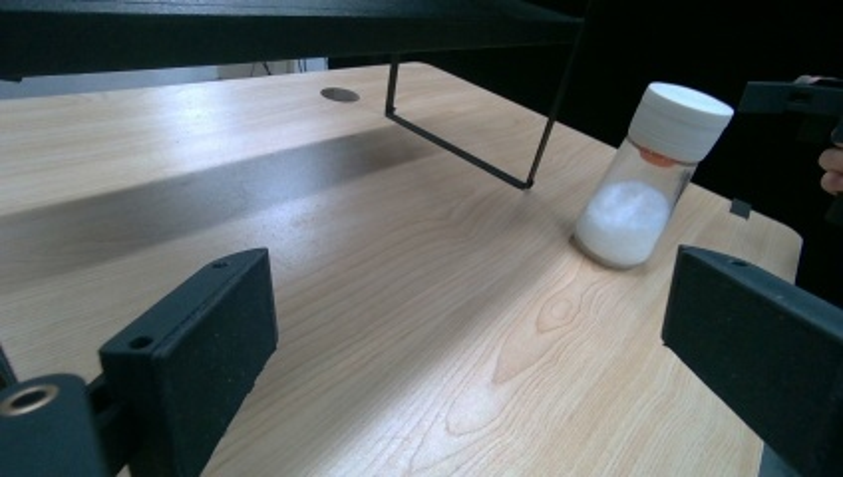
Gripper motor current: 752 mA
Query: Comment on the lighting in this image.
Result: Soft light with shadows and a dark background at right
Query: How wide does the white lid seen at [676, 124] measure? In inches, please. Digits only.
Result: 2.1
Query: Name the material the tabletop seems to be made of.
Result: Light wood or wood-look laminate
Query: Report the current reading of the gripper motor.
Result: The gripper motor current is 752 mA.
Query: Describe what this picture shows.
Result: Two dark gripper jaws reach over a light wood-grain table where a clear container of white contents with a white lid stands near a black-framed raised shelf.
